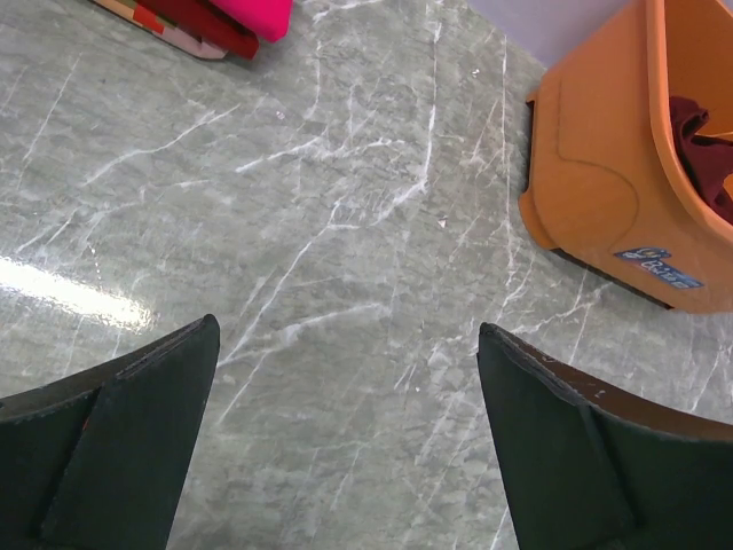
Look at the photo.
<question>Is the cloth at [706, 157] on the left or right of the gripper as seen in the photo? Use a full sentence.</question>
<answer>To bring the tool in line with the cloth at [706, 157], nudge it right.</answer>
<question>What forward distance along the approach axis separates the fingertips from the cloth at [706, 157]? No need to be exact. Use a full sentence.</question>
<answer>The axial distance from the jaws to the cloth at [706, 157] is 21 cm.</answer>
